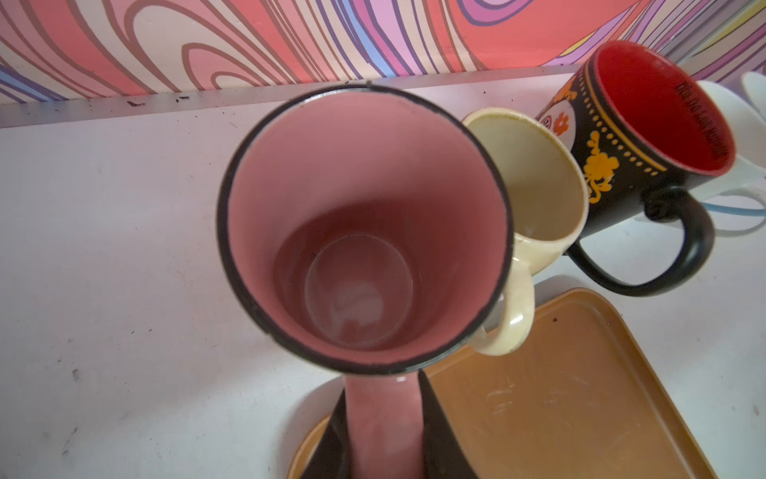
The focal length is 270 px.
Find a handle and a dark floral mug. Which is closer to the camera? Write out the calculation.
Handle: at (498, 341), depth ~ 13.7 cm
Dark floral mug: at (655, 128), depth ~ 20.0 cm
Comparison: 13.7 < 20.0
Closer to the camera: handle
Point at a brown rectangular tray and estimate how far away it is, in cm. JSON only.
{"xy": [565, 408], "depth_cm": 19.2}
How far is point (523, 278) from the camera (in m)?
0.14
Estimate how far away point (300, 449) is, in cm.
14.2
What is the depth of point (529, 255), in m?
0.14
